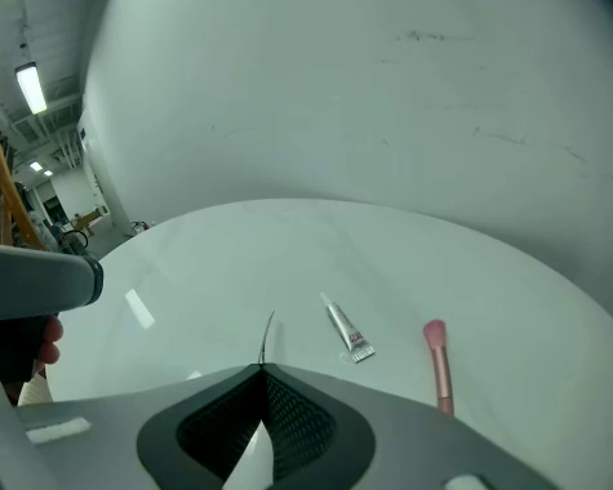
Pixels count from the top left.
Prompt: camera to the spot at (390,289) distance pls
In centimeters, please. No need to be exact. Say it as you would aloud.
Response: twenty centimetres

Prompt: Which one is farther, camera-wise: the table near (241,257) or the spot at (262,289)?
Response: the table near (241,257)

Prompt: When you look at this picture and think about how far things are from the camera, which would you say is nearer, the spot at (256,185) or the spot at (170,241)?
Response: the spot at (170,241)

